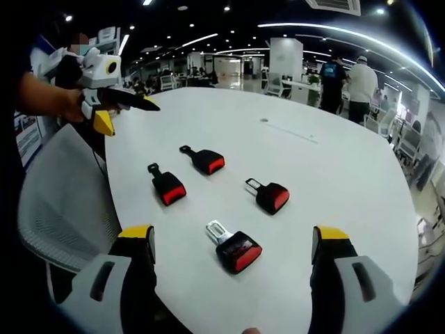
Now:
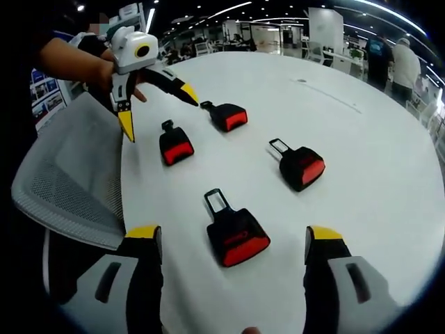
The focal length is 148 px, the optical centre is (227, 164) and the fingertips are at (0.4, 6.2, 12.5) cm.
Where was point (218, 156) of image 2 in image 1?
[207, 196]
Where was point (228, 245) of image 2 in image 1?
[235, 256]
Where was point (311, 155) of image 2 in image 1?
[278, 188]
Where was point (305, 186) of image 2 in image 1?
[277, 210]
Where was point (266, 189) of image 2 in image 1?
[249, 217]
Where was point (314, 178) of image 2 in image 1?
[283, 204]
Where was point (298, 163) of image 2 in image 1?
[270, 195]
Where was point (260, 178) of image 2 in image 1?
[243, 209]
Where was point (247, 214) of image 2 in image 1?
[243, 234]
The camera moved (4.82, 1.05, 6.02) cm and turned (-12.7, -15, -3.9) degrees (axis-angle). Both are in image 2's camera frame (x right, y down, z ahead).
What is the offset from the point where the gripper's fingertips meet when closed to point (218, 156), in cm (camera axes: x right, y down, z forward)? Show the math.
Same point in image 1: (207, 196)
Lens distortion: small
Without the rotation = (207, 196) rotated by (12.7, 15, 3.9) degrees = (245, 162)
Disparity in x = 245 - 218 = 27 px
Pixels from centre = 245 - 227 = 18 px
Depth = (focal length * move right - pixels from centre * move ahead) / disparity = (148 * 4.82 - 18 * 6.02) / 27 = (713.36 - 108.36) / 27 = 605 / 27 = 22.4 cm
Right of the camera = (x - centre x) * depth / focal length = (218 - 227) * 22.4 / 148 = -1.4 cm
Down from the camera = (y - centre y) * depth / focal length = (156 - 164) * 22.4 / 148 = -1.2 cm
From the fingertips = (right, down, depth) - fingertips = (-1.4, -1.2, 22.4) - (0.4, 6.2, 12.5) = (-1.8, -7.4, 9.9) cm
Is that point where the fingertips would close? no
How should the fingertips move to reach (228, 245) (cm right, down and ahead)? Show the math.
Same point in image 1: (235, 256)
Lens distortion: large, but it has little effect on this depth
Without the rotation = (235, 256) rotated by (12.7, 15, 3.9) degrees = (267, 220)
Disparity in x = 267 - 228 = 39 px
Pixels from centre = 267 - 227 = 40 px
Depth = (focal length * move right - pixels from centre * move ahead) / disparity = (148 * 4.82 - 40 * 6.02) / 39 = (713.36 - 240.8) / 39 = 472.56 / 39 = 12.1 cm
Right of the camera ~ 0.1 cm
Down from the camera ~ 7.4 cm
From the fingertips = (right, down, depth) - fingertips = (0.1, 7.4, 12.1) - (0.4, 6.2, 12.5) = (-0.3, 1.2, -0.4) cm
Is that point where the fingertips would close? maybe
